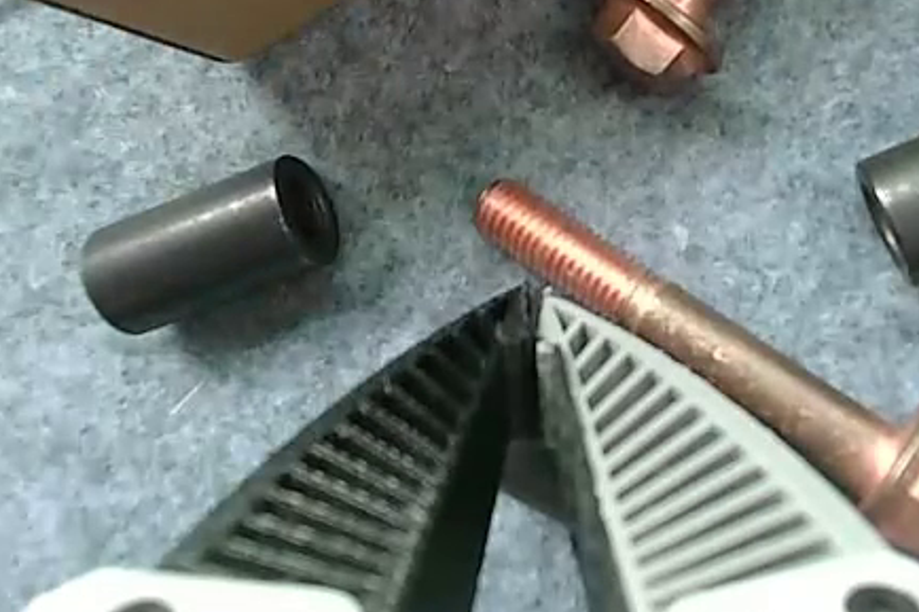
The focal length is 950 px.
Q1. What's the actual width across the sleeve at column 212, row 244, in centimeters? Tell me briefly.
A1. Edge to edge, the sleeve at column 212, row 244 spans 1.7cm.

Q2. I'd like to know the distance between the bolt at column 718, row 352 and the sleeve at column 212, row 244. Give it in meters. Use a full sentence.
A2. The estimated distance from the sleeve at column 212, row 244 to the bolt at column 718, row 352 is 0.073m.

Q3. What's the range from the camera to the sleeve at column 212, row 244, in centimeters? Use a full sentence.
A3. From the lens, the sleeve at column 212, row 244 is about 13.7cm away.

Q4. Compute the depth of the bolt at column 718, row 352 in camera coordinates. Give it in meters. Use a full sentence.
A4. The bolt at column 718, row 352 is at a depth of 0.127m.

